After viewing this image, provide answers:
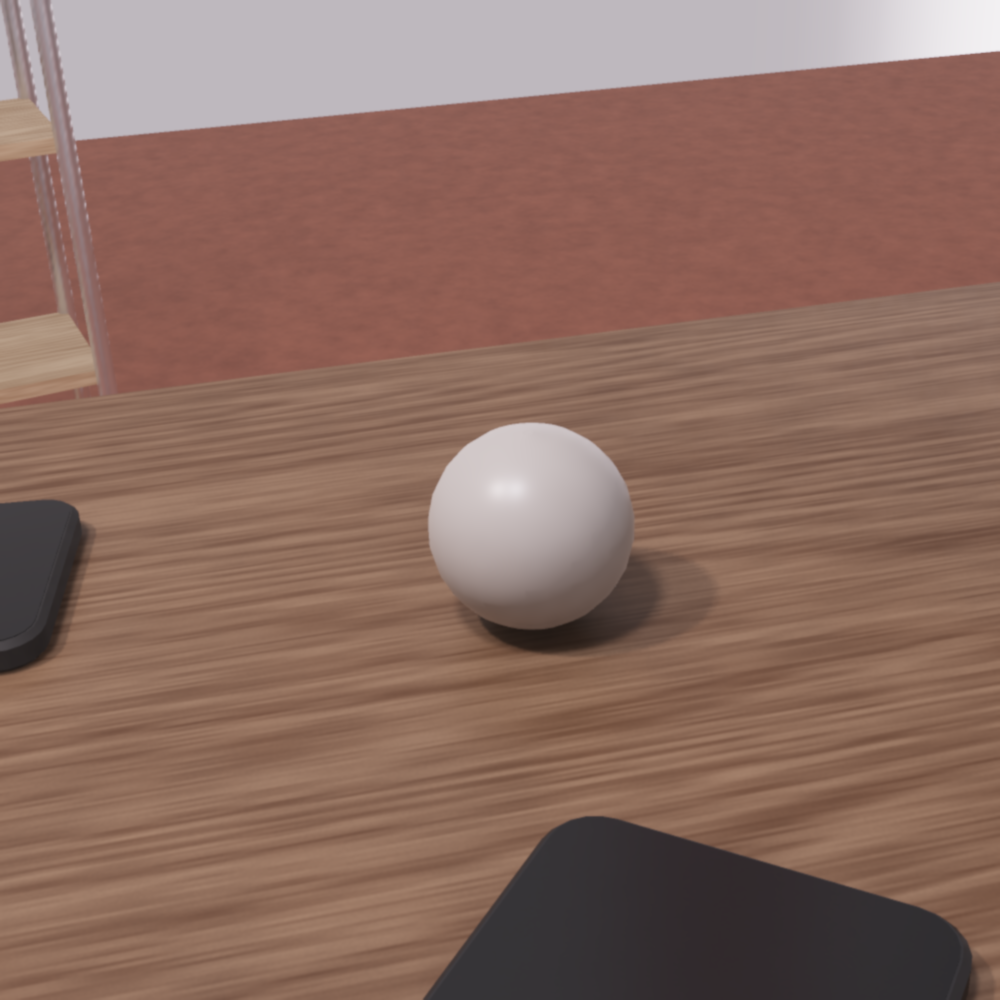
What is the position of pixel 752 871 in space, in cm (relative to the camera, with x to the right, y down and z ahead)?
(4.4, 6.5, 27.2)

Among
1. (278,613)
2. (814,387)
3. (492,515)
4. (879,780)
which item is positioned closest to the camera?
(879,780)

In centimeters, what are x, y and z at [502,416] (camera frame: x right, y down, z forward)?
(0.1, -2.5, 46.7)

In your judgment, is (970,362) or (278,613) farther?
(970,362)

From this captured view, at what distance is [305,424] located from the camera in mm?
468

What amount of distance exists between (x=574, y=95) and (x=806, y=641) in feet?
15.287

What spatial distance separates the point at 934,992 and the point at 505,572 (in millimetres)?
128

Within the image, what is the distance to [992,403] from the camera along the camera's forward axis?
46.0 cm

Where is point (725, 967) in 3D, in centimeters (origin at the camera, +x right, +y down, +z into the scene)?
(3.7, 7.6, 25.2)

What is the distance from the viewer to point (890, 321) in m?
0.522

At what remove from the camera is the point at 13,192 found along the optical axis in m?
4.120

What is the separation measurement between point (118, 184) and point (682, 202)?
1.513 meters

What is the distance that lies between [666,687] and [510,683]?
3.4 cm

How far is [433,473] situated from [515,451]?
9.8cm

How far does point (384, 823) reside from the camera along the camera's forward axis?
0.300m

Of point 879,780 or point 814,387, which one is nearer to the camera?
point 879,780

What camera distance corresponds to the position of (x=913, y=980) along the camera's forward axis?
9.74 inches

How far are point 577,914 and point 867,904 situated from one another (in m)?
0.049

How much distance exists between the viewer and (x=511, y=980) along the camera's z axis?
9.89 inches

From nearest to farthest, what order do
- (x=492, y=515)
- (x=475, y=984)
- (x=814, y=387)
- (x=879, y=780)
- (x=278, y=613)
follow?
1. (x=475, y=984)
2. (x=879, y=780)
3. (x=492, y=515)
4. (x=278, y=613)
5. (x=814, y=387)

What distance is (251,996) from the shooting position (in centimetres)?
26.2

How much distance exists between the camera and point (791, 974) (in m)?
0.250

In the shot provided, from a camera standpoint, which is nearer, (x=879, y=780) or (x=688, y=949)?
(x=688, y=949)
